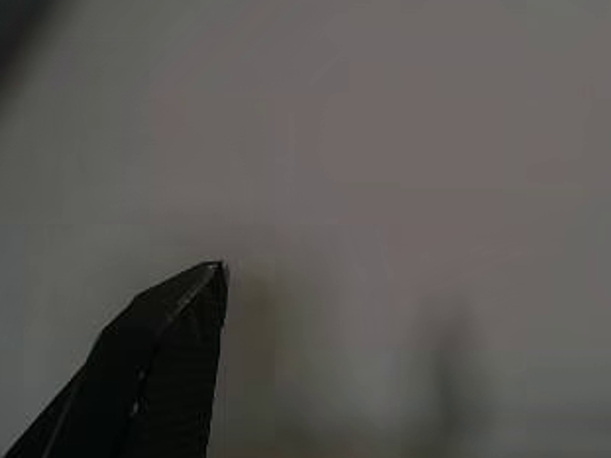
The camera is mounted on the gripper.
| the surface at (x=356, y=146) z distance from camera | 27.5 cm |
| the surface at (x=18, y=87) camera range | 28.1 cm |
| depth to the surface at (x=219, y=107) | 27.9 cm |
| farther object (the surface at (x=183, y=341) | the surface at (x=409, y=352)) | The surface at (x=409, y=352) |
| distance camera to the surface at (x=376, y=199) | 26.9 cm |
